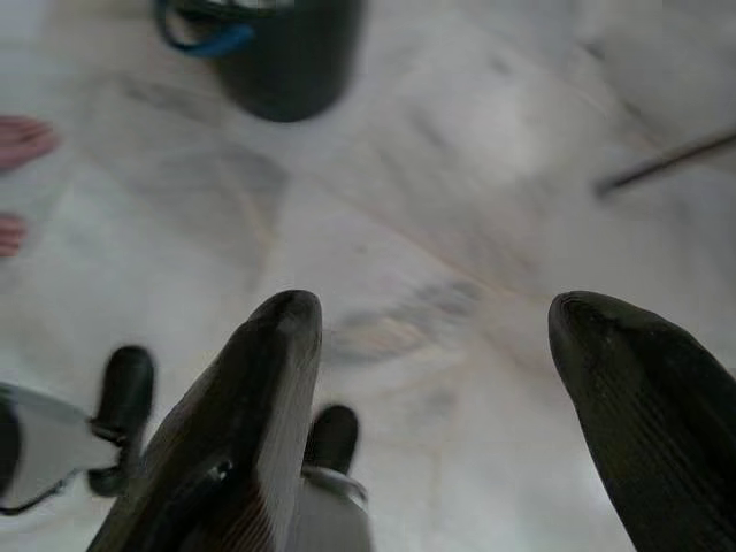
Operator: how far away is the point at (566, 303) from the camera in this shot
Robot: 92 mm.
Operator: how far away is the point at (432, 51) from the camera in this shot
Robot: 793 mm.
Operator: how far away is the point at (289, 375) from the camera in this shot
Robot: 72 mm.
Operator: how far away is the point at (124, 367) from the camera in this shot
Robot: 626 mm.
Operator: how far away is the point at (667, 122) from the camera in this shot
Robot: 831 mm.
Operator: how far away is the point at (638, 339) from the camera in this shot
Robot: 69 mm.
